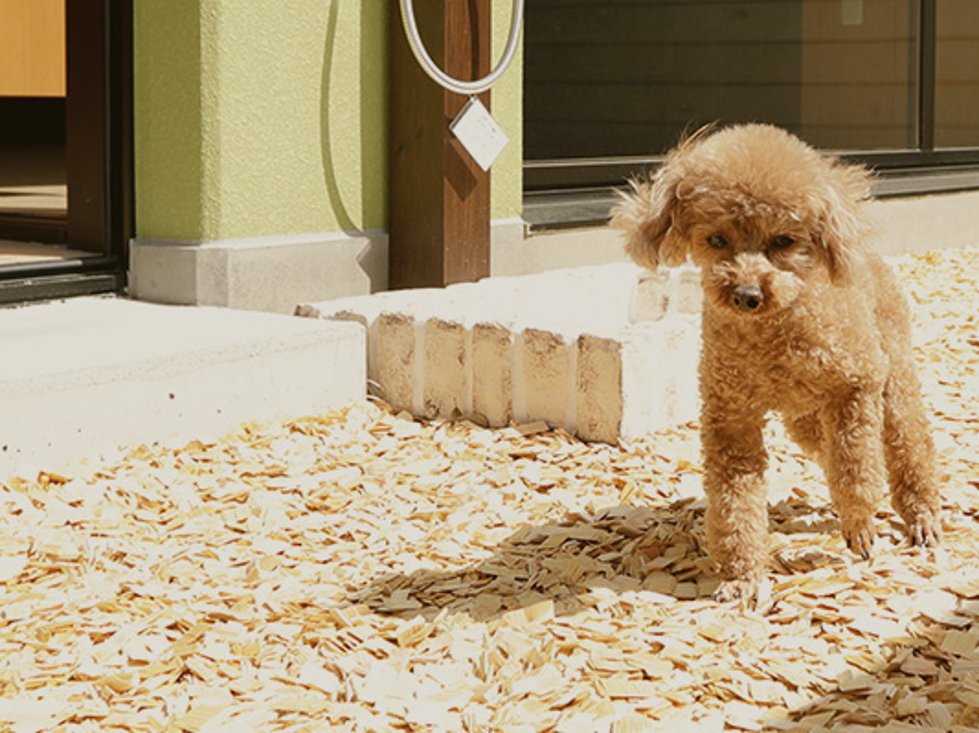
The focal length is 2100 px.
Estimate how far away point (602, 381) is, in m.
3.771
